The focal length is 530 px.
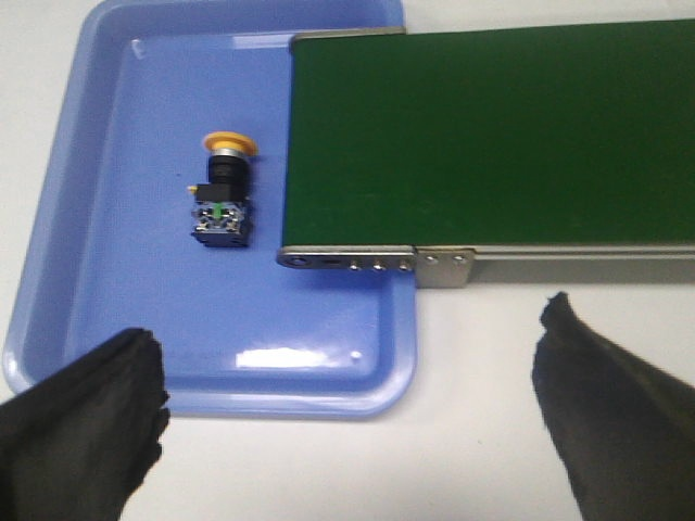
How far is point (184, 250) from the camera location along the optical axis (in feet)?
1.27

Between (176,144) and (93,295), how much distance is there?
130 mm

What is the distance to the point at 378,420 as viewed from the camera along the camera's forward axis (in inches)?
12.93

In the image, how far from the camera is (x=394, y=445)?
32.3 cm

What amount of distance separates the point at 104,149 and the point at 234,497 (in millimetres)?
278

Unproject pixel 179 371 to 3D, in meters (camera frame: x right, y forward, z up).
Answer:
(-0.111, 0.353, -0.089)

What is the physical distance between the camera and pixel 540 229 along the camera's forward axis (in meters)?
0.29

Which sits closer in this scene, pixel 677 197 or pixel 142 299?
pixel 677 197

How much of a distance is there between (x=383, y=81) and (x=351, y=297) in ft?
0.47

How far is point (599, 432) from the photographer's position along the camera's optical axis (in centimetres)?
8.5

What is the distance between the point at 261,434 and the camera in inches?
13.10

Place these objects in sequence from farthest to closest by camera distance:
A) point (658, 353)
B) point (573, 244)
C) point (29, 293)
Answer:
point (29, 293), point (658, 353), point (573, 244)

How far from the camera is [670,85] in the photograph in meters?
0.32

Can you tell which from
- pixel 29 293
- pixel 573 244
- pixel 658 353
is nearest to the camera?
pixel 573 244

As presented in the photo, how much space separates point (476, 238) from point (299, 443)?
0.17 meters

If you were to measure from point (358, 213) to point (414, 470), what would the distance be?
156 mm

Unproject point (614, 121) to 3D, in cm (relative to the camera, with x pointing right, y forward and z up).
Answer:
(15.4, 31.2, 6.7)

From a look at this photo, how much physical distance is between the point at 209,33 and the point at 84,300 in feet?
0.79

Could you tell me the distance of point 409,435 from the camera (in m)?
0.32

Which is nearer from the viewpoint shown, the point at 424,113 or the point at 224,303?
the point at 424,113

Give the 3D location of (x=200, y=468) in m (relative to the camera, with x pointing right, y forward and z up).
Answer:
(-0.091, 0.329, -0.142)

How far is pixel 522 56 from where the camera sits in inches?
13.25

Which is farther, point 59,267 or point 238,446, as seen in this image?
point 59,267
